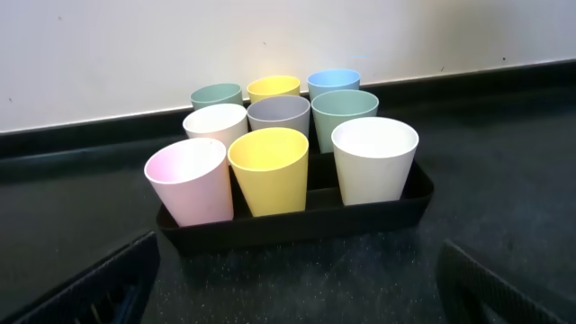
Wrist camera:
Question: Find the true width of the white cup at x=374, y=140. Tell me briefly.
Answer: For the white cup at x=374, y=140, the width is 6.5 cm.

